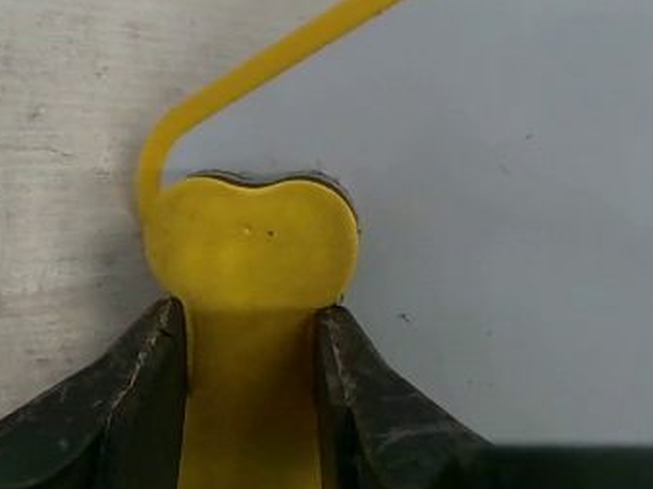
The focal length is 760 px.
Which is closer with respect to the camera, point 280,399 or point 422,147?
point 280,399

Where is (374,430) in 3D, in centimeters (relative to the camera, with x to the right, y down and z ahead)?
(0.5, 2.1, 8.5)

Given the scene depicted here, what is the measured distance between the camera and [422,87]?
136 mm

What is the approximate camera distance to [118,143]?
0.169 metres

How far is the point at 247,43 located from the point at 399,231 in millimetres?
74

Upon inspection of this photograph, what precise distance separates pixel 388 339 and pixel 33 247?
0.251 feet

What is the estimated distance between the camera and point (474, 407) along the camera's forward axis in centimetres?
16.2

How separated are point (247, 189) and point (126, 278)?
44 millimetres

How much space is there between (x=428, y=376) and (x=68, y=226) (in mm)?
83

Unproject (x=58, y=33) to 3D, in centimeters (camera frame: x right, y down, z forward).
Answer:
(-6.1, -4.8, 16.8)

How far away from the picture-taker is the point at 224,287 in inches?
5.49

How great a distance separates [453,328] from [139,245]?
0.070m

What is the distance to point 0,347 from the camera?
147 millimetres

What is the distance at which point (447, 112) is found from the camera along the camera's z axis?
0.137 meters

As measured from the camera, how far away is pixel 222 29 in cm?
19.0

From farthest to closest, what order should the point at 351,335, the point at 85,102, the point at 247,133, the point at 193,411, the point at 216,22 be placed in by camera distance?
the point at 216,22 > the point at 85,102 > the point at 247,133 > the point at 351,335 > the point at 193,411

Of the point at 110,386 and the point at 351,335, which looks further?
the point at 351,335

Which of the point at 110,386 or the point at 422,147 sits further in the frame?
the point at 422,147

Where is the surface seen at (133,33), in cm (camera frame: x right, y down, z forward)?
(-4.6, -5.0, 17.7)

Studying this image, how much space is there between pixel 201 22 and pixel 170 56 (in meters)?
0.014

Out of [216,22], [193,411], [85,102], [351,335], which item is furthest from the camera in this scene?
[216,22]

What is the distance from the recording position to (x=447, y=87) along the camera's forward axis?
0.135 metres

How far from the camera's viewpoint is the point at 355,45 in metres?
0.137
